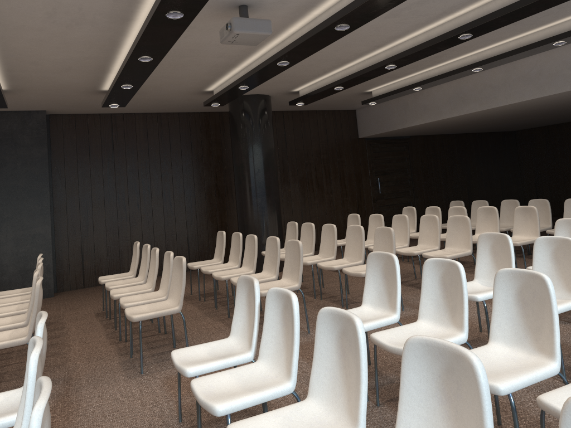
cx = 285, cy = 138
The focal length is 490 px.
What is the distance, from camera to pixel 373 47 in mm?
6338

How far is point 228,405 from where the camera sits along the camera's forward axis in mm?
2316

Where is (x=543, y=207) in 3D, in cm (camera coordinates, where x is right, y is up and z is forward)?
(414, -110, 782)

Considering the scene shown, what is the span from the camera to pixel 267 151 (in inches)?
342

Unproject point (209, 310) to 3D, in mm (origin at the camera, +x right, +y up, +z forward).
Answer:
(-957, -2180, 6187)

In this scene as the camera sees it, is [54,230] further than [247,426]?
Yes

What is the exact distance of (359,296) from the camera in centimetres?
622

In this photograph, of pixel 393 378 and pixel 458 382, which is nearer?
pixel 458 382

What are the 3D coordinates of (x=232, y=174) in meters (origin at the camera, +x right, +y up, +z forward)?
(-1.11, -0.74, 10.19)

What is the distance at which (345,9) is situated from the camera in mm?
4295

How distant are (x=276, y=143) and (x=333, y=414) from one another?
8.69 m

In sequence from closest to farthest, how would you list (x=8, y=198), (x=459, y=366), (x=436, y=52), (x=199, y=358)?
1. (x=459, y=366)
2. (x=199, y=358)
3. (x=436, y=52)
4. (x=8, y=198)

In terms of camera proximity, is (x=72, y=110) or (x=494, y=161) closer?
(x=72, y=110)

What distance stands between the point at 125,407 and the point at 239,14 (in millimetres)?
3308

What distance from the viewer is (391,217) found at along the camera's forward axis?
1189cm

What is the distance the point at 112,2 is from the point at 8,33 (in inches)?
50.7

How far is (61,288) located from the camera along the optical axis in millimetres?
8542

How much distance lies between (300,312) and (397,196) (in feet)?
22.6

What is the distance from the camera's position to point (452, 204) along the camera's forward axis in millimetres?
9548

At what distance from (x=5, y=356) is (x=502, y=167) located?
12.6m

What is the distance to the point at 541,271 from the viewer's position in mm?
3855

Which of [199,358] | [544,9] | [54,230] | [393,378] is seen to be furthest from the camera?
[54,230]

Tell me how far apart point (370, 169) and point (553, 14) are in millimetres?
6551
